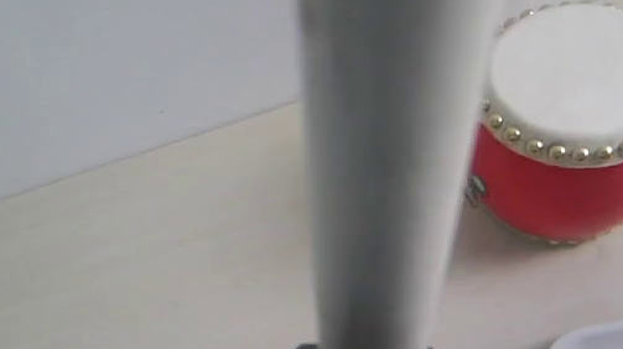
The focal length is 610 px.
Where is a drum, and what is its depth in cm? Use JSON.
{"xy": [582, 134], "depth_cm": 33.3}
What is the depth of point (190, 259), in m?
0.455
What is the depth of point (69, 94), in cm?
44.9
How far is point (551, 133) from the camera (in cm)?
33.7
